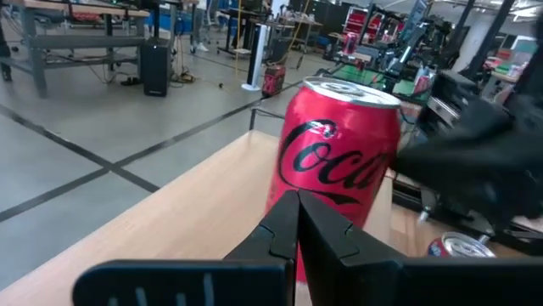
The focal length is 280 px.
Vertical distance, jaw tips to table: 9.0 cm
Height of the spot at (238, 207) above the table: 0.0 cm
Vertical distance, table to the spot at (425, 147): 9.8 cm
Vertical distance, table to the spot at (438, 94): 11.4 cm
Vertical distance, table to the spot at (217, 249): 0.0 cm
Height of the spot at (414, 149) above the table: 9.6 cm
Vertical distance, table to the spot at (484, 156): 10.2 cm
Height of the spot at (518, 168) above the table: 10.2 cm
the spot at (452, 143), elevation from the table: 10.3 cm
